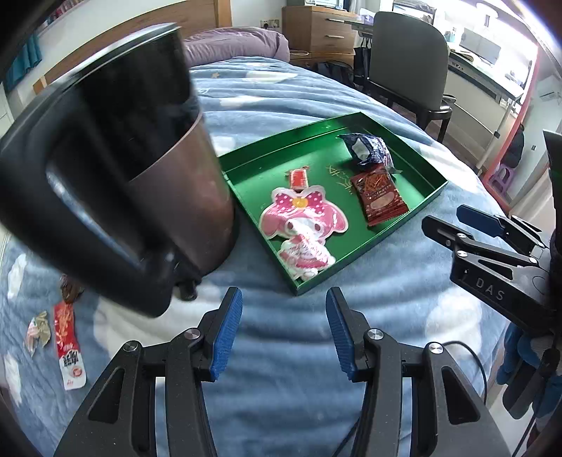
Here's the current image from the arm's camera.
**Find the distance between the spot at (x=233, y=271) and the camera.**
Approx. 23.1 cm.

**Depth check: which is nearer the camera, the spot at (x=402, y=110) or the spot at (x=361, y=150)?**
The spot at (x=361, y=150).

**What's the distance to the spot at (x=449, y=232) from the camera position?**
Approx. 13.0 cm.

